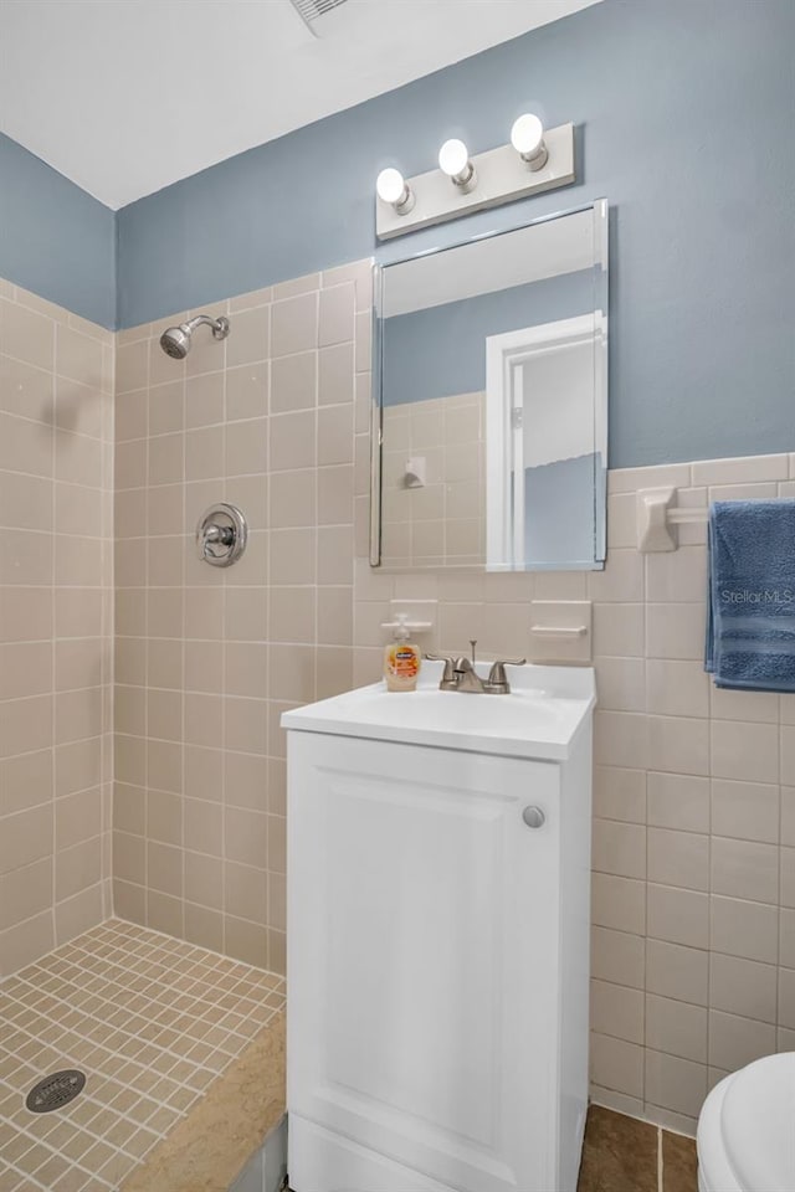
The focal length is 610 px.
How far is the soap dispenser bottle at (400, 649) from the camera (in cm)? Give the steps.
Opposite edges: (402, 615), (402, 691)
Real size ≈ 17.8 cm
Size in the image = 691 - 615 = 76 px
Distance from the camera = focal length * real size / size in the image = 610 * 17.8 / 76 = 142.9 cm
